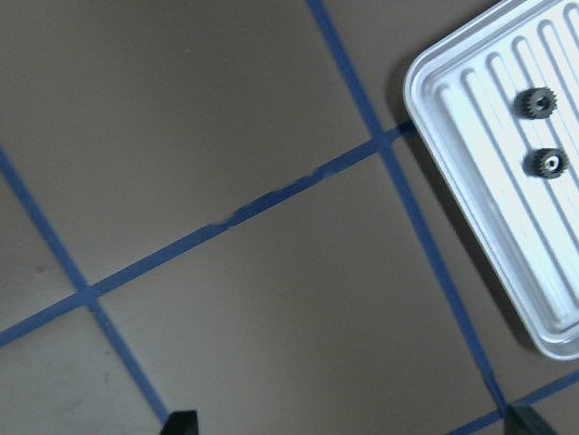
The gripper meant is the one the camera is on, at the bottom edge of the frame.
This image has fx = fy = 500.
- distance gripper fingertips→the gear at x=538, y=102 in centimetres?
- 28.4 cm
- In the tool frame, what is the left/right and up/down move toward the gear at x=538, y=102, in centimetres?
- 14.6 cm right and 13.5 cm up
